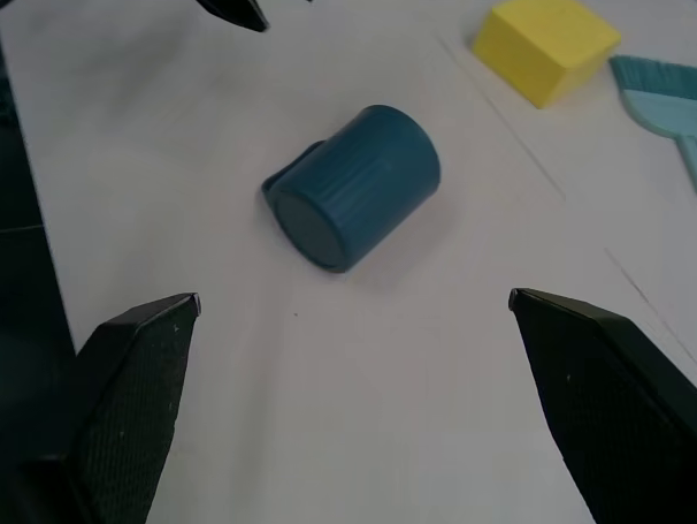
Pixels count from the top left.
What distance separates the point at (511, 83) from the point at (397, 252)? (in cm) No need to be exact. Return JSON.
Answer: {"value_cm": 24}
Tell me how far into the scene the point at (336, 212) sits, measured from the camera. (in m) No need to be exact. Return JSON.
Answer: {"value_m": 0.27}
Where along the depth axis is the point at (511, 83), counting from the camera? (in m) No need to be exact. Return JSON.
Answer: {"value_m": 0.45}
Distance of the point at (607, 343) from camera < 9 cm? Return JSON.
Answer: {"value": true}
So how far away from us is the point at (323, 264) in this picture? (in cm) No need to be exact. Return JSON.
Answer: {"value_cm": 30}
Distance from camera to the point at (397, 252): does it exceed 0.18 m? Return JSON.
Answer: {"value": true}
